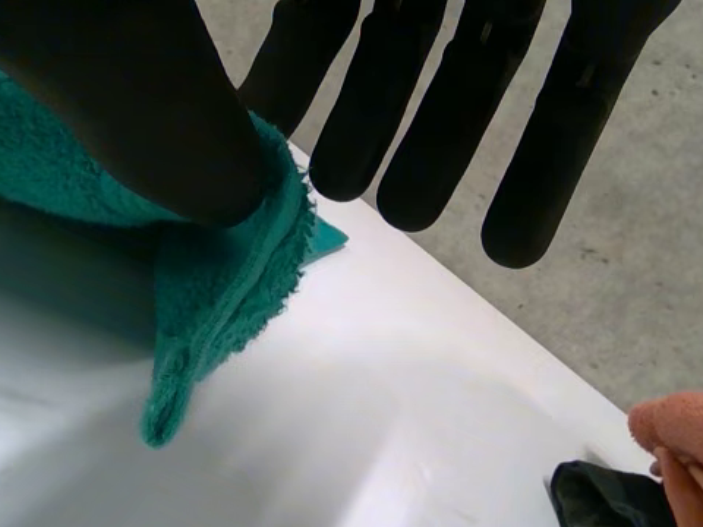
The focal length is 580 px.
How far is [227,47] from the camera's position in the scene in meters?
0.668

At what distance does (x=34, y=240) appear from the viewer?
24.4cm

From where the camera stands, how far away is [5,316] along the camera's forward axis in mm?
206

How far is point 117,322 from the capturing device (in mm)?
236

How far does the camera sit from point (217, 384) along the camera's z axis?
24.9 cm

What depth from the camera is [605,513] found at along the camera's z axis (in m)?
0.313

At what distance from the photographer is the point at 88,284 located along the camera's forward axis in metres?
0.242

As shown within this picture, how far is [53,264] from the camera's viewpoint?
0.240m
